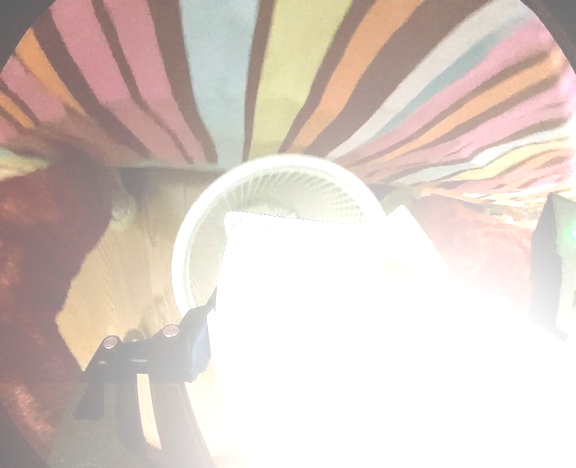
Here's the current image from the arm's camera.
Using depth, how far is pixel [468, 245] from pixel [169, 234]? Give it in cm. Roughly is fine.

Between pixel [468, 245] and pixel [169, 234], the distance is 50 centimeters.

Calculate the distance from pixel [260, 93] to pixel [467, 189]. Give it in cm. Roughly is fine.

The distance from pixel [260, 93] to pixel [467, 189] is 38 centimeters.

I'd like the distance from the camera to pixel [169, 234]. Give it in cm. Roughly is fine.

The scene depth at pixel [169, 234] is 39 centimeters.

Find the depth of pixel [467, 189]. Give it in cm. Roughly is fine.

Seen from the camera, pixel [467, 189] lies at a depth of 29 centimeters.

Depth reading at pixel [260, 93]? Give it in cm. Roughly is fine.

The z-distance from the camera to pixel [260, 93] is 11 centimeters.

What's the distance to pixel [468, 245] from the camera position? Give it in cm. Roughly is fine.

From the viewpoint of this photo, pixel [468, 245] is 22 centimeters away.

